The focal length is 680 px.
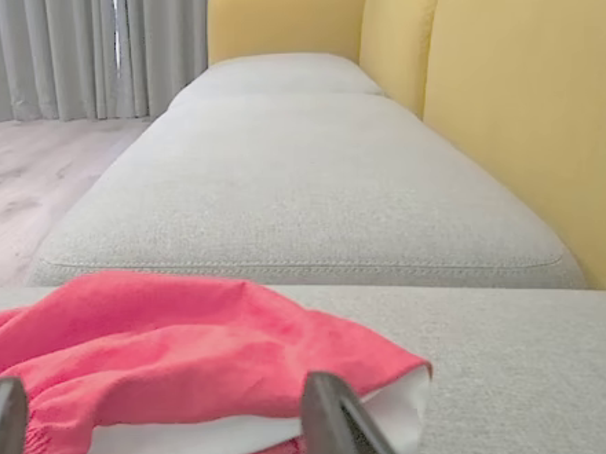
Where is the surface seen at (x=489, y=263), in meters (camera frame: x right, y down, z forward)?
(0.168, 0.037, 0.680)

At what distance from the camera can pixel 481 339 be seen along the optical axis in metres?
0.412

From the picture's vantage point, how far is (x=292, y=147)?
100.1 cm

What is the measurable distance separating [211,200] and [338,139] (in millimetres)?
359

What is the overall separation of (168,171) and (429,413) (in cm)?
62.5

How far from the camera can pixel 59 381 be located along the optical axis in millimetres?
239

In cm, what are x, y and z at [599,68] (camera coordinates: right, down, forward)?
(29.0, -15.4, 79.1)

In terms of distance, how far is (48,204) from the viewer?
210.2 cm

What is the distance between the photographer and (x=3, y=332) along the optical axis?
264mm

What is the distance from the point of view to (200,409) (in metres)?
0.221

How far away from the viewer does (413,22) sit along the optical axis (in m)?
1.778

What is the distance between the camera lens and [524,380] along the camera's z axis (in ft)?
1.195

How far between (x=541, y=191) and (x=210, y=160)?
1.328ft

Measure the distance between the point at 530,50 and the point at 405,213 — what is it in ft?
1.264

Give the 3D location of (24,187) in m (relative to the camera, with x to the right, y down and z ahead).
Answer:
(-0.959, -0.149, 2.277)

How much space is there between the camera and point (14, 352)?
262 mm
